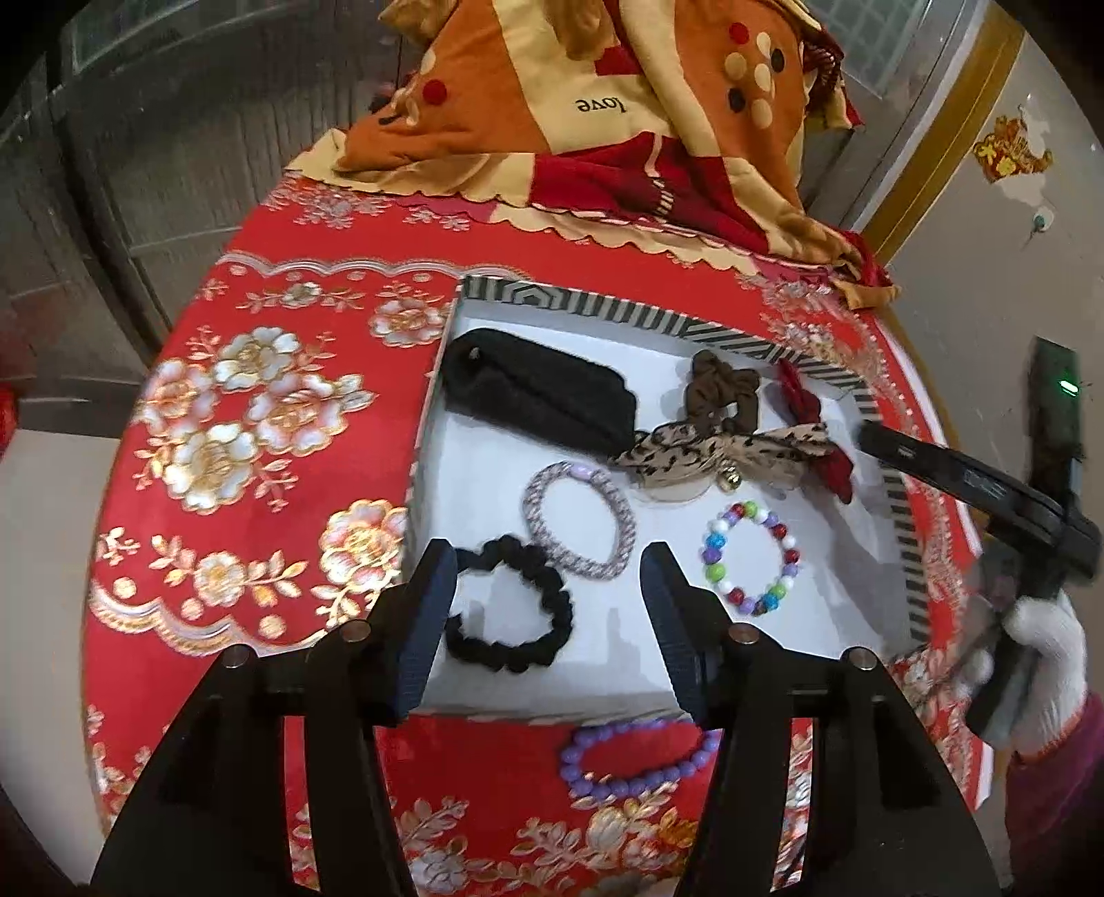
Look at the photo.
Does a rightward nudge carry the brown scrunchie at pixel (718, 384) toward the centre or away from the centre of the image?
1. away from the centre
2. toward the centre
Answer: 1
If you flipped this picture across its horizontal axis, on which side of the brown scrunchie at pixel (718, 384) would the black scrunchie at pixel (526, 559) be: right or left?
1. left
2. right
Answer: 1
